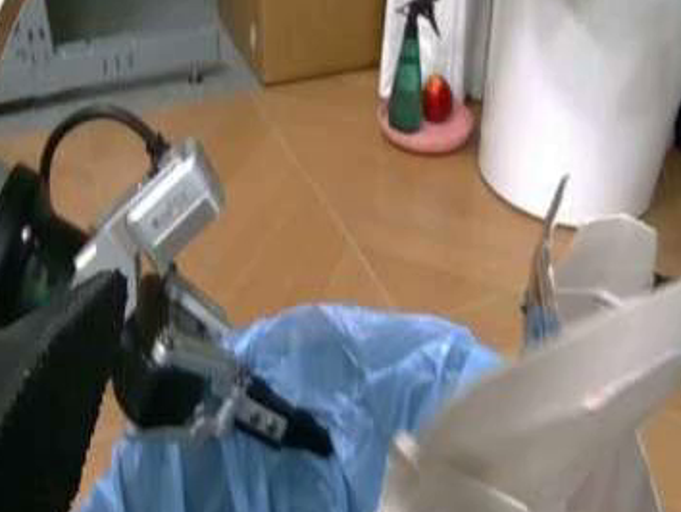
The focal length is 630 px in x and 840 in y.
Question: distance from camera to pixel (x=270, y=235)?
A. 61.0 cm
B. 114.5 cm
Answer: B

Question: distance from camera to pixel (x=522, y=41)?
A. 112.6 cm
B. 179.3 cm
Answer: A

Question: Between pixel (x=231, y=41) and pixel (x=287, y=218), which is at greater depth?
A. pixel (x=287, y=218)
B. pixel (x=231, y=41)
Answer: B

Question: What's the z-distance of pixel (x=376, y=391) from the camera?
A. 32.9 cm
B. 62.9 cm
Answer: A

Question: Checking: how far is pixel (x=104, y=172) from my camera right now?
A. 129.2 cm
B. 251.3 cm
Answer: A

Question: Distance of pixel (x=83, y=77) from the lens?
A. 72.3 cm
B. 35.6 cm
C. 147.0 cm
D. 17.5 cm
Answer: C

